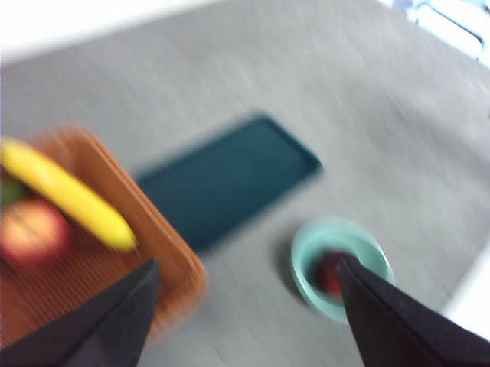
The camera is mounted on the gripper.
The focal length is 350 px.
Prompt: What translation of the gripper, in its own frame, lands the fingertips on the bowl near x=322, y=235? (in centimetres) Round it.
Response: Measured from the fingertips in the gripper's frame, the bowl near x=322, y=235 lies 10 centimetres to the right, 16 centimetres down and 31 centimetres forward.

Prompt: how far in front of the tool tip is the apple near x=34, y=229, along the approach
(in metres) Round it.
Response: 0.22 metres forward.

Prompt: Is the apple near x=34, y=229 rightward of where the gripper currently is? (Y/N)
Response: N

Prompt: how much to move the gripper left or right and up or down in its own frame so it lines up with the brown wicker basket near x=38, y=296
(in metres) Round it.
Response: The sideways and vertical offset from the gripper's axis to the brown wicker basket near x=38, y=296 is 0.24 metres to the left and 0.18 metres down.

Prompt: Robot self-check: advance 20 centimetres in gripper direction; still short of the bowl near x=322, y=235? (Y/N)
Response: Y

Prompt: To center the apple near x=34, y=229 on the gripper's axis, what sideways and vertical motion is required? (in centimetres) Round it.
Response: The in-plane displacement from the gripper axis to the apple near x=34, y=229 amounts to 22 centimetres to the left and 10 centimetres down.

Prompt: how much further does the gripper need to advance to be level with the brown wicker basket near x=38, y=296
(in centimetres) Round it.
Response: Looks like 21 centimetres.

